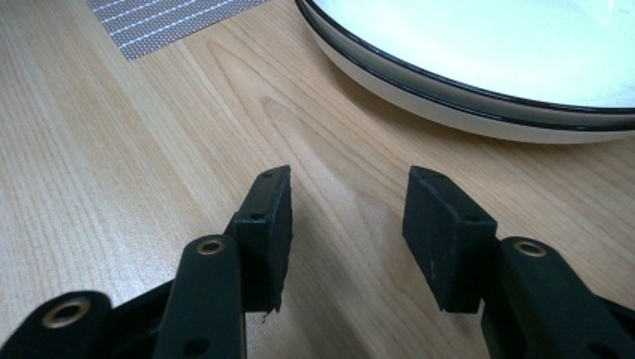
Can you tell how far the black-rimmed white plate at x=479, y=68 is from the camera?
Approx. 13.8 centimeters.
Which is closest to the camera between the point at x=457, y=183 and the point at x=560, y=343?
The point at x=560, y=343.
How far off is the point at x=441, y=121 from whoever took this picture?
Approx. 10.6 centimeters.
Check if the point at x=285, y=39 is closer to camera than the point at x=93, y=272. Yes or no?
No.
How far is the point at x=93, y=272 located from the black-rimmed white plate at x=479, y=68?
Approx. 16.4 centimeters.
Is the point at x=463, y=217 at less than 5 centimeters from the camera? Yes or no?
No.
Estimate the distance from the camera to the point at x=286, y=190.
Approx. 8.7 centimeters.
